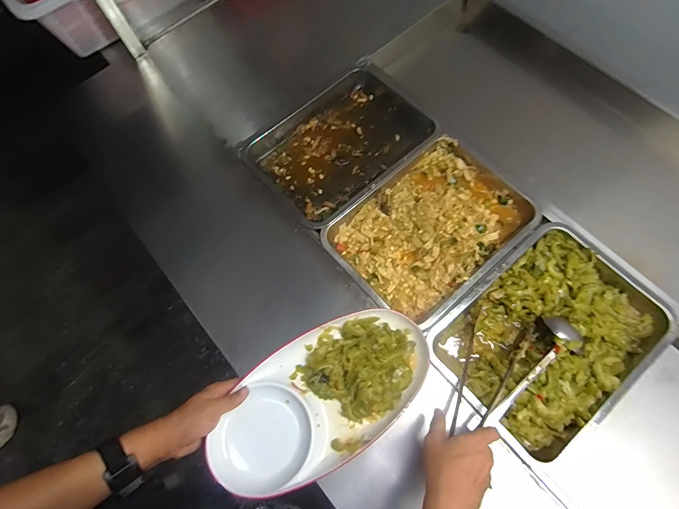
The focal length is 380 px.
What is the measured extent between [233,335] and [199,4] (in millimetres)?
845

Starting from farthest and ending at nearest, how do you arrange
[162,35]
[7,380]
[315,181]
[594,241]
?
[7,380]
[162,35]
[315,181]
[594,241]

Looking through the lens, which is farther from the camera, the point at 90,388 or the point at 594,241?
the point at 90,388

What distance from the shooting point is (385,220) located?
2.387 ft

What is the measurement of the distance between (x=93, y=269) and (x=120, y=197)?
1.066 feet

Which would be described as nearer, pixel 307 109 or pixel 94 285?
pixel 307 109

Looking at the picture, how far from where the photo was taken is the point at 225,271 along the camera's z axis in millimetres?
720

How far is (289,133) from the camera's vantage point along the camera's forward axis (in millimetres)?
835

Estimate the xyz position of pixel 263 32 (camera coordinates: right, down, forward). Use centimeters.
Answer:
(-20.3, -59.5, 101.9)

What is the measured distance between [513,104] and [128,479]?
115.8 centimetres

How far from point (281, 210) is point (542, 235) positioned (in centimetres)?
49.6

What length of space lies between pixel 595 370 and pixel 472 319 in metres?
0.195

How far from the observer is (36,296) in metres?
1.524

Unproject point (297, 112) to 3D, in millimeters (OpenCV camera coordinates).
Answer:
(-92, -309, 826)

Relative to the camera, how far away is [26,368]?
1.364m

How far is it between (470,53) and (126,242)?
1.448 metres

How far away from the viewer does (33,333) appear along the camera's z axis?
4.694ft

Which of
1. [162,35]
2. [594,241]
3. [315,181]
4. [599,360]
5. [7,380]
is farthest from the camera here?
[7,380]

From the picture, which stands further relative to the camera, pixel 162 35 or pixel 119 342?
pixel 119 342

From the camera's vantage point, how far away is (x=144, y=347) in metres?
1.421

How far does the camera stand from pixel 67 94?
1642mm

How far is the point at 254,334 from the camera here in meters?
0.653

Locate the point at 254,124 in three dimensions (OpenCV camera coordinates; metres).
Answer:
(-0.182, -0.278, 0.811)
